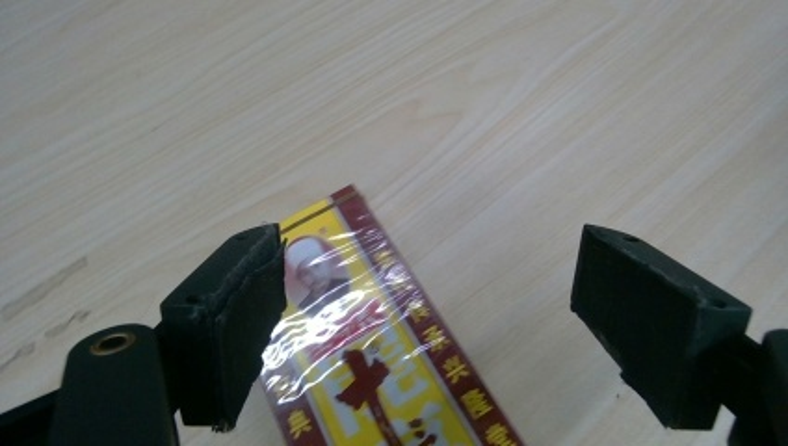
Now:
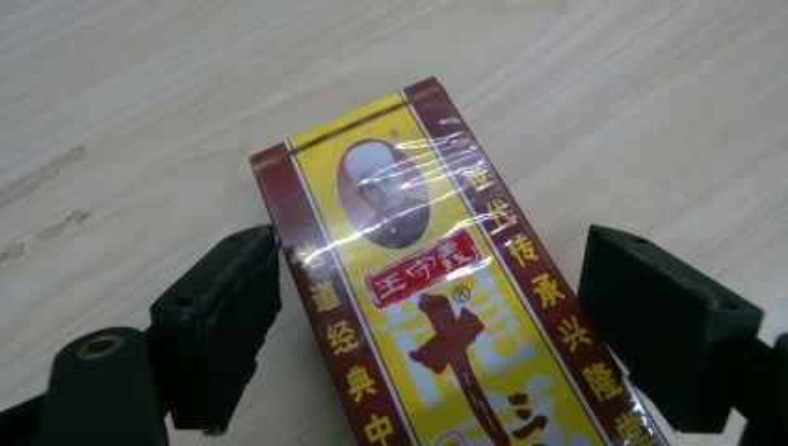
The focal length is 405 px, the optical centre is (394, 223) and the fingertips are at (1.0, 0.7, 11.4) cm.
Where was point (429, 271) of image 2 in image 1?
[349, 332]
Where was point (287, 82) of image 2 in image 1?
[249, 192]
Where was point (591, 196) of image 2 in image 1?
[485, 261]
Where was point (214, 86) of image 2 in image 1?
[192, 199]
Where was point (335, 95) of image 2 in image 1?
[287, 199]
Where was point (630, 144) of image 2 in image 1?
[514, 216]
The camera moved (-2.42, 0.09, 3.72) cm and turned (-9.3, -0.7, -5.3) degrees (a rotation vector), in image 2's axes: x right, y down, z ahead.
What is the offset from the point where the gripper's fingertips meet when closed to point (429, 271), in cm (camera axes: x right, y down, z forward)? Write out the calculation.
Same point in image 1: (349, 332)
Lens distortion: small
With the camera's turn undone = (349, 332) rotated by (9.3, 0.7, 5.3) degrees = (349, 260)
Parallax in x = 349 - 429 = -80 px
Pixels from centre = 349 - 394 = -45 px
Depth = (focal length * move right - pixels from centre * move ahead) / parallax = (405 * (-2.42) - (-45) * 3.72) / (-80) = (-980.1 - (-167.4)) / (-80) = -812.7 / (-80) = 10.2 cm
Right of the camera = (x - centre x) * depth / focal length = (429 - 394) * 10.2 / 405 = 0.9 cm
Down from the camera = (y - centre y) * depth / focal length = (271 - 223) * 10.2 / 405 = 1.2 cm
Offset = (right, down, depth) - fingertips = (0.9, 1.2, 10.2) - (1.0, 0.7, 11.4) = (-0.1, 0.5, -1.2) cm
Would the fingertips close on that exact spot? yes
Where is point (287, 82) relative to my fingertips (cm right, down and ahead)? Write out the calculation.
Same point in image 1: (249, 192)
Lens distortion: small
With the camera's turn undone = (249, 192) rotated by (9.3, 0.7, 5.3) degrees = (257, 111)
Parallax in x = 257 - 287 = -30 px
Pixels from centre = 257 - 394 = -137 px
Depth = (focal length * move right - pixels from centre * move ahead) / parallax = (405 * (-2.42) - (-137) * 3.72) / (-30) = (-980.1 - (-509.64)) / (-30) = -470.46 / (-30) = 15.7 cm
Right of the camera = (x - centre x) * depth / focal length = (287 - 394) * 15.7 / 405 = -4.1 cm
Down from the camera = (y - centre y) * depth / focal length = (82 - 223) * 15.7 / 405 = -5.5 cm
Offset = (right, down, depth) - fingertips = (-4.1, -5.5, 15.7) - (1.0, 0.7, 11.4) = (-5.1, -6.2, 4.3) cm
Would the fingertips close on that exact spot? no
